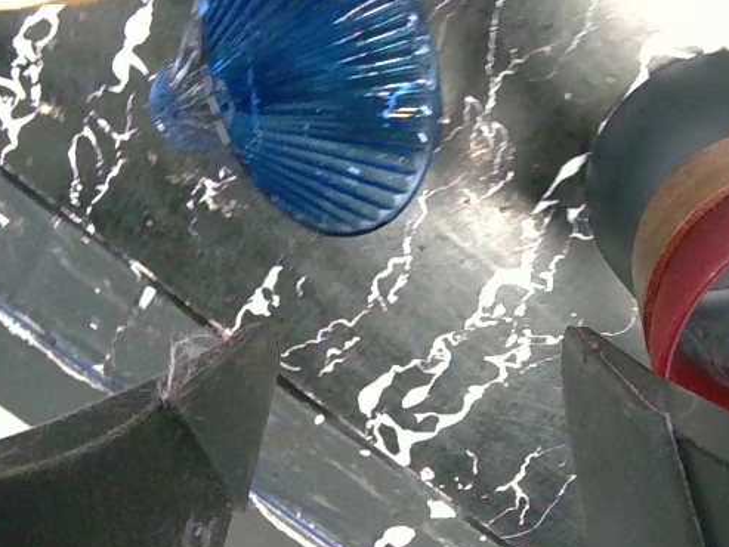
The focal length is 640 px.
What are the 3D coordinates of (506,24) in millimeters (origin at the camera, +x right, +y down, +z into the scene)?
(48, -85, 212)

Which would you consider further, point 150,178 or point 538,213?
point 150,178

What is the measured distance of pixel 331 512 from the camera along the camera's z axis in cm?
32.7

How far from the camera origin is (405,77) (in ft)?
0.750

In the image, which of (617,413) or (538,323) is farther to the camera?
(538,323)

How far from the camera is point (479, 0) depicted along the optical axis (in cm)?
21.2

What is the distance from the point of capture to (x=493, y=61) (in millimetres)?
218

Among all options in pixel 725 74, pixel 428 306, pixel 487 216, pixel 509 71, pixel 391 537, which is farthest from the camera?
pixel 391 537

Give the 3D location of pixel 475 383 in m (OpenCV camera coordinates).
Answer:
(0.048, 0.047, 0.271)

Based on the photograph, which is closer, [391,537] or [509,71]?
[509,71]

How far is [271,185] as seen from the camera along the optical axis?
0.253 metres

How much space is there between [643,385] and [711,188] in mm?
73

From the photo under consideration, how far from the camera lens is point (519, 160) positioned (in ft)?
0.750

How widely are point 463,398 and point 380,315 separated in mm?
51

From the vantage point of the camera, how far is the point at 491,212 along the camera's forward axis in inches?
9.42

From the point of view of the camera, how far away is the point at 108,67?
26.2 cm

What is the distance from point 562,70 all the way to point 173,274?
18.4 cm

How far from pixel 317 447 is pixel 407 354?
0.241 feet

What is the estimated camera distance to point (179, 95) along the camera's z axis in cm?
25.4

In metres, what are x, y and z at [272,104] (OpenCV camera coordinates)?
(-0.034, -0.064, 0.247)

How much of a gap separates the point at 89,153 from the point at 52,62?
0.037m

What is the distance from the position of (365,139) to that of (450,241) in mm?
50

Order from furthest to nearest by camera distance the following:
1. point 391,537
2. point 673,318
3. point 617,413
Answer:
point 391,537 > point 673,318 > point 617,413
